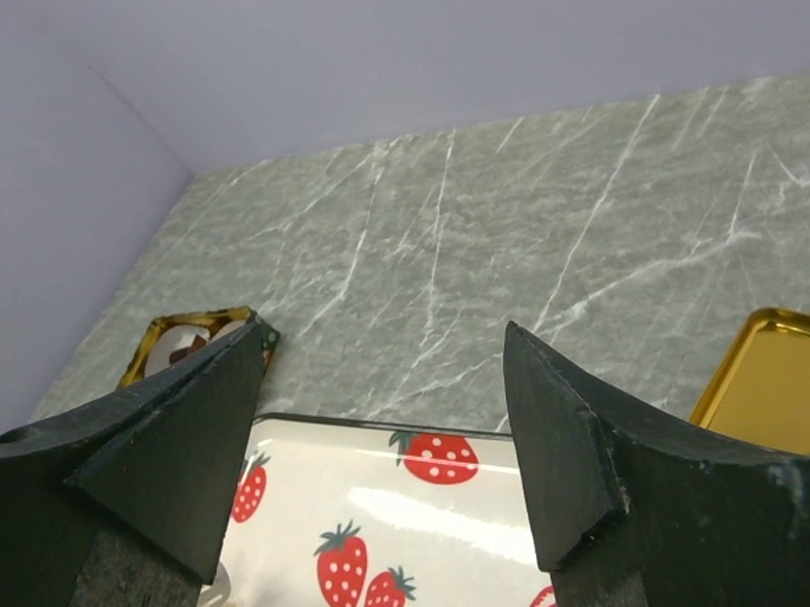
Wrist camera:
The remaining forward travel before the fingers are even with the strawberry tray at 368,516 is 2 in.
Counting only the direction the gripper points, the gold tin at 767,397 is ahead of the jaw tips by 3 in.
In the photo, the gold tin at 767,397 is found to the right of the gripper.
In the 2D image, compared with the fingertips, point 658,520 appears lower.
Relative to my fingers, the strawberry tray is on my left.
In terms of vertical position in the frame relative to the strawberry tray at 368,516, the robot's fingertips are further up.
